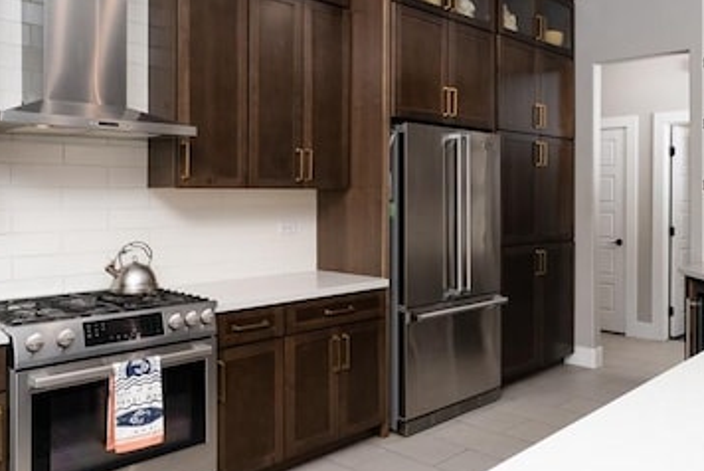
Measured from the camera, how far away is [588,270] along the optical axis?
4.93 meters

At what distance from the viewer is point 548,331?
4778 mm

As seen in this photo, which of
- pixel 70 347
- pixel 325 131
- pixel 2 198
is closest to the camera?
pixel 70 347

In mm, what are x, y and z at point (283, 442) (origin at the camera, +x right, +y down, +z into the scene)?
(-308, 980, 3213)

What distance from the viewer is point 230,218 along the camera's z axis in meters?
3.63

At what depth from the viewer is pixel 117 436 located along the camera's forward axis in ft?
8.41

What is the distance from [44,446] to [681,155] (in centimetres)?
551

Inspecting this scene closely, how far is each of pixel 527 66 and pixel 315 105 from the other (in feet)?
5.82

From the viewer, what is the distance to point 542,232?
15.3 feet

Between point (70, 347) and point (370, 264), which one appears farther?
point (370, 264)

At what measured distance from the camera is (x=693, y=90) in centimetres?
414

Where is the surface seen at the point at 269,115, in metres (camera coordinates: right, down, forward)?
(-0.41, -0.62, 3.36)

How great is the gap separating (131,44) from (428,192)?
1694 mm

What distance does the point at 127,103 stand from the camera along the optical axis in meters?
3.17

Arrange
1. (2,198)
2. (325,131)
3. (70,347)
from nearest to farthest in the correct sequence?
1. (70,347)
2. (2,198)
3. (325,131)

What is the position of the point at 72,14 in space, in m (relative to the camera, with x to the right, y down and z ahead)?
(-1.15, -0.93, 2.81)

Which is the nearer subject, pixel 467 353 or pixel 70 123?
pixel 70 123

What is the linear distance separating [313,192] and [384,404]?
1.32 meters

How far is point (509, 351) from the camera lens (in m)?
4.46

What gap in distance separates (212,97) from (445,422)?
2277 millimetres

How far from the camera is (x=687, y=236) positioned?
18.8 ft

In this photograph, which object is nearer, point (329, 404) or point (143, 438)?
point (143, 438)

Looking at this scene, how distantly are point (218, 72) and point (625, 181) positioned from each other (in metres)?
4.49
